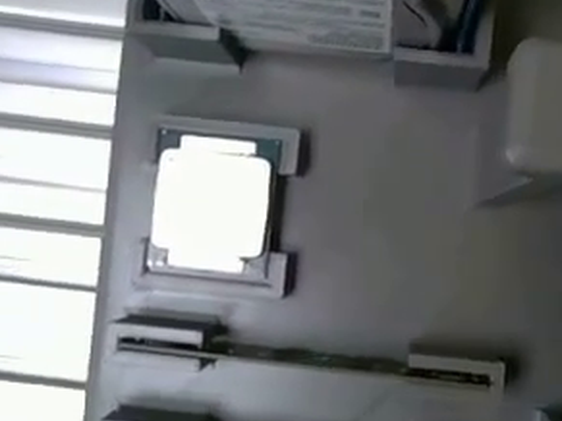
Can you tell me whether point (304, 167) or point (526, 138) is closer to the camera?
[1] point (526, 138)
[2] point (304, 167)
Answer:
1
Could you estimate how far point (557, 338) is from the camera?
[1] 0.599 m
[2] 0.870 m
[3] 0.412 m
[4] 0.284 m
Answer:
4
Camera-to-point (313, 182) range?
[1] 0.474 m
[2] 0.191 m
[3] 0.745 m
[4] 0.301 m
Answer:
4
